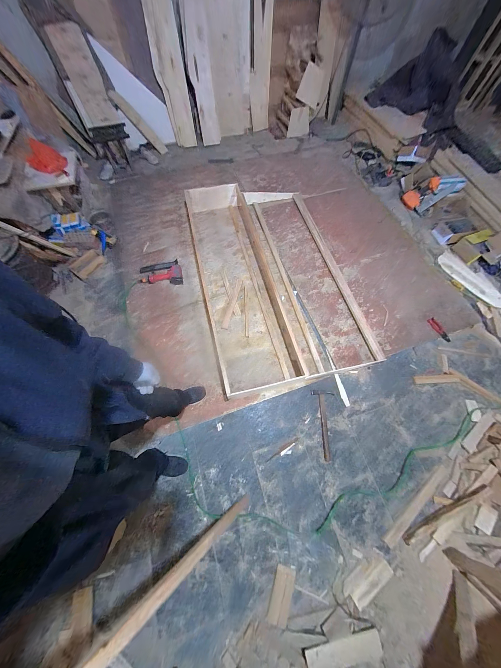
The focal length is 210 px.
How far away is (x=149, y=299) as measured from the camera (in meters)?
1.65

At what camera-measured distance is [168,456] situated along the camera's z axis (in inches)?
46.26

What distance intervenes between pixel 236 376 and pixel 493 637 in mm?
1457

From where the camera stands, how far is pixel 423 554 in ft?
3.55

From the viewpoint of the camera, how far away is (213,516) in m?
1.08

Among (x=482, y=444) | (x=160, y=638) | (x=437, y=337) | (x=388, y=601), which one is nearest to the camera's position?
(x=160, y=638)

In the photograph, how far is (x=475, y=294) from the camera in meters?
1.83

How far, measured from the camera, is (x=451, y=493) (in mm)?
1199

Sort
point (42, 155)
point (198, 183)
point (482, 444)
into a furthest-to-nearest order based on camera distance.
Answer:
point (198, 183)
point (42, 155)
point (482, 444)

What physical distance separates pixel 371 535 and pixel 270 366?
101.7cm

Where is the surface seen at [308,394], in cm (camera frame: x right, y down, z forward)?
(37.0, 38.6, 135.1)

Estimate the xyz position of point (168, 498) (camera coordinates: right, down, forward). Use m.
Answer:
(-0.433, 0.864, 1.118)

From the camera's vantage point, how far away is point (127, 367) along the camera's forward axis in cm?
57.2

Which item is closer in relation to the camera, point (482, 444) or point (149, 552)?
point (149, 552)

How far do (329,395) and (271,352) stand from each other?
1.499 feet

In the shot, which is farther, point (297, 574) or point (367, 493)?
point (367, 493)

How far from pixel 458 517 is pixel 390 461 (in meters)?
0.39

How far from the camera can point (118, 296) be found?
1.70 m

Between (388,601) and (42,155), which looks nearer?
(388,601)

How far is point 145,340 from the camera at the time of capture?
1524 mm

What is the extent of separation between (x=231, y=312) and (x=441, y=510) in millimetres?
1677

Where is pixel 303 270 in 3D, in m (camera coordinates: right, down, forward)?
(0.447, -0.531, 1.793)

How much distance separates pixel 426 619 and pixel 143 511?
1385 millimetres
